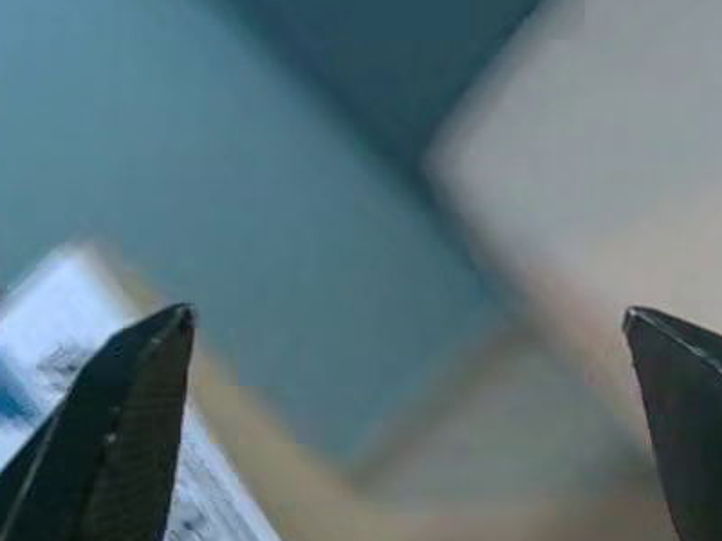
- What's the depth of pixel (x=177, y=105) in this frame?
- approx. 82.6 cm
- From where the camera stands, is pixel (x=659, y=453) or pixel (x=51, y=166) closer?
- pixel (x=659, y=453)
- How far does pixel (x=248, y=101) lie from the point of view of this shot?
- approx. 84.8 cm
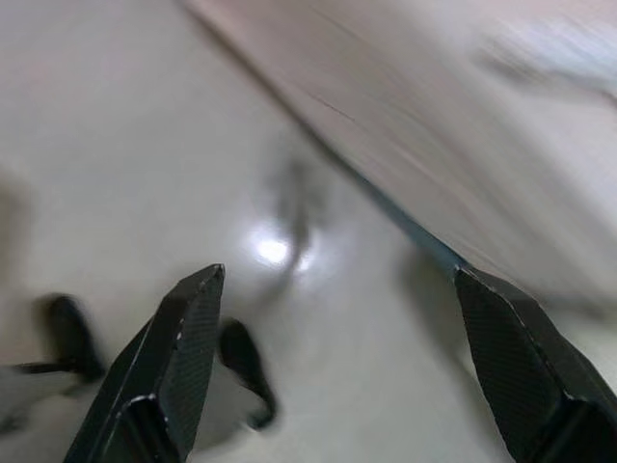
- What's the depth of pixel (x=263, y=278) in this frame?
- approx. 61.5 cm
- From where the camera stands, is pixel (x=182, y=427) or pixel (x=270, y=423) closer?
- pixel (x=182, y=427)
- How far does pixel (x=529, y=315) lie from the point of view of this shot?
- approx. 8.0 cm
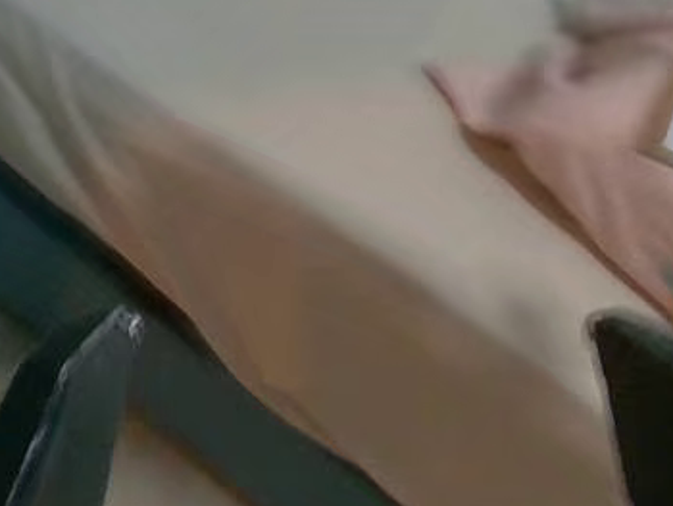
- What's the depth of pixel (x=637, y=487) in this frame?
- approx. 10.1 cm
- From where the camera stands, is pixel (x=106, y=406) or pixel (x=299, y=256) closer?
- pixel (x=106, y=406)
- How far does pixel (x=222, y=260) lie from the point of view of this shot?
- approx. 61.8 cm
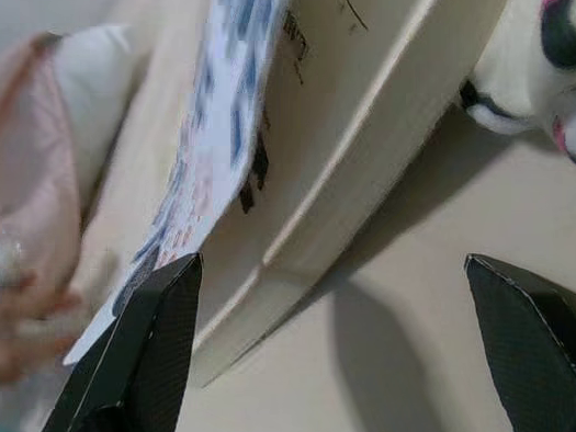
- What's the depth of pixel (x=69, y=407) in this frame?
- approx. 6.6 cm
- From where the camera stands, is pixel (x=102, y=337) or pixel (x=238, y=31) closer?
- pixel (x=102, y=337)
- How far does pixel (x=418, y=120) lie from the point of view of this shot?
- approx. 9.8 cm
